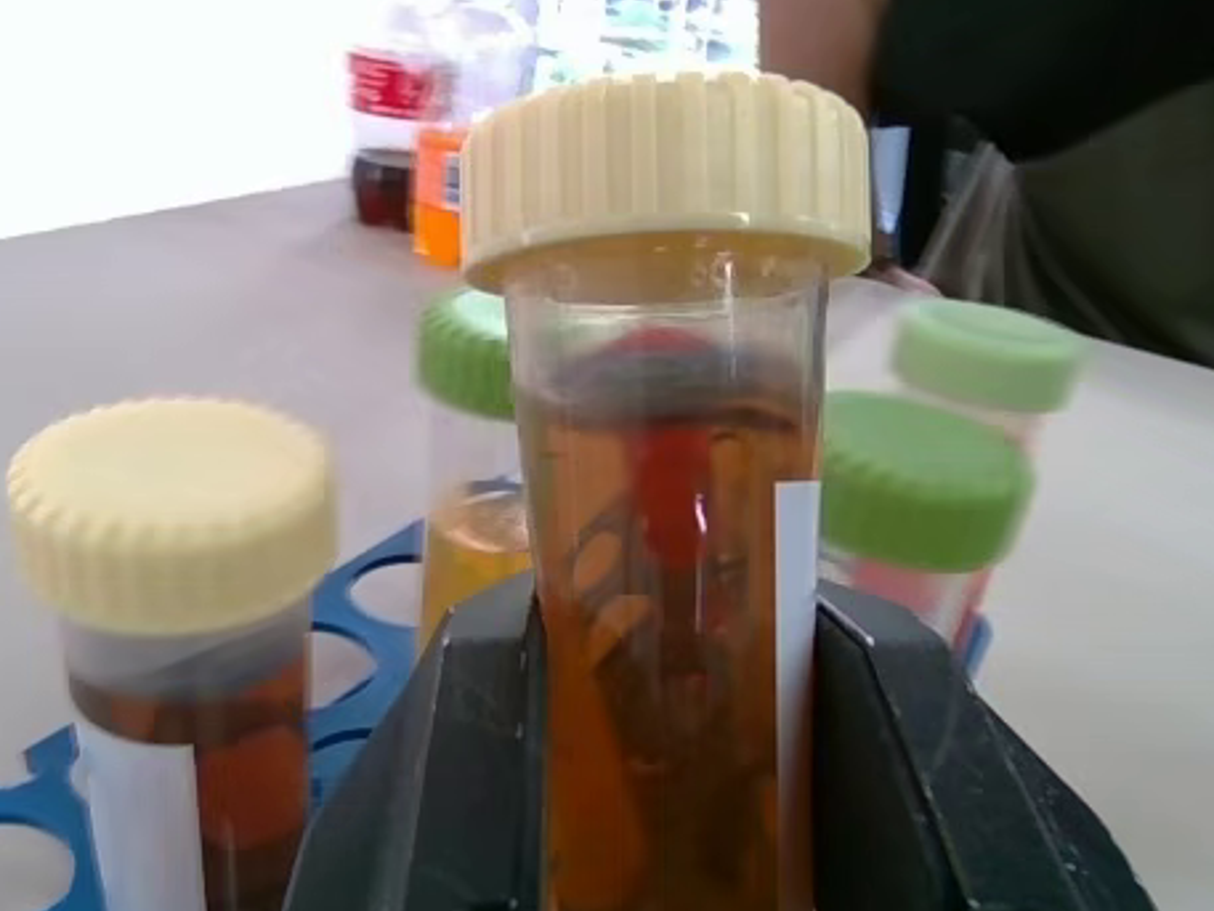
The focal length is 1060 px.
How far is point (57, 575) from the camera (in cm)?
11.5
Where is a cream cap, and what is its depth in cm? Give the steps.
Location: (168, 519)
Edges: (14, 531), (334, 502)
Size in pixels = sqrt((334 - 14)**2 + (531 - 502)**2) = 321 px
Real size ~ 3.5 cm
Depth = focal length * real size / size in pixels = 1060 * 3.5 / 321 = 11.6 cm
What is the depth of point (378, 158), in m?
0.68
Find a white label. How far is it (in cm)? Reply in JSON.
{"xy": [144, 819], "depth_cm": 13.2}
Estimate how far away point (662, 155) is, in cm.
7.4
